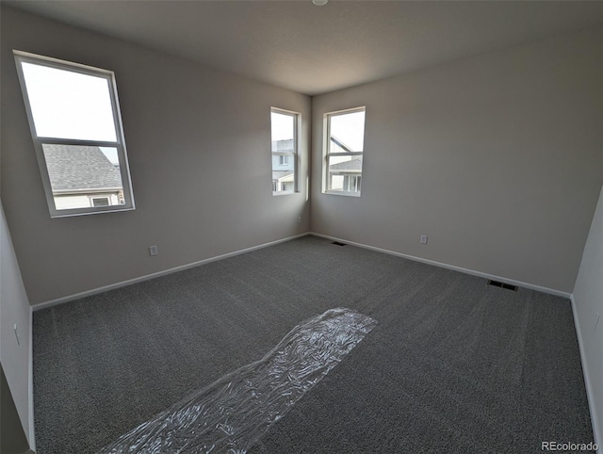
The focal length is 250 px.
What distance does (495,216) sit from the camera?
2.99m

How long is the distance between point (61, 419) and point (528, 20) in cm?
437

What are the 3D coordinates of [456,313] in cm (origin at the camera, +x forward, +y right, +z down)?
(239, 147, 82)

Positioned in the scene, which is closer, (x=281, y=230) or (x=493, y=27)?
(x=493, y=27)

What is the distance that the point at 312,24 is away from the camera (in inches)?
87.9

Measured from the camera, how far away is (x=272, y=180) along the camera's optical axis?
427cm

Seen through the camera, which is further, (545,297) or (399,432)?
(545,297)

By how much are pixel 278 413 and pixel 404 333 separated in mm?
1212

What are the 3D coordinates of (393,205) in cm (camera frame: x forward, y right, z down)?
(384, 139, -32)

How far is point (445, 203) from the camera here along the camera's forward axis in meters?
3.35

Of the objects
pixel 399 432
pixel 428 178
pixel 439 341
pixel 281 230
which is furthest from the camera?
pixel 281 230

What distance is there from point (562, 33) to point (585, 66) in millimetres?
374

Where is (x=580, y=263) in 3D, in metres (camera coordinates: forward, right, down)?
(2.53, 2.79, 0.36)

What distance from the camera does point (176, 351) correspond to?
75.2 inches

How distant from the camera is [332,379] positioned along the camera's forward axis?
166 centimetres

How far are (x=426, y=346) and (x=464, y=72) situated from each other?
3.06m

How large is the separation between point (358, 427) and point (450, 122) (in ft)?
11.0

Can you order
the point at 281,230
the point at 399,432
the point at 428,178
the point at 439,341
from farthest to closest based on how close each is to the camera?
the point at 281,230 → the point at 428,178 → the point at 439,341 → the point at 399,432

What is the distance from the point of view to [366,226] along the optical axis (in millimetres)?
4199

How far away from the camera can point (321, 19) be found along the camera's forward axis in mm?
2150

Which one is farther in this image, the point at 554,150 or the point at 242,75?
the point at 242,75

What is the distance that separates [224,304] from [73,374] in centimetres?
116

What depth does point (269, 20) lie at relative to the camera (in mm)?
2172
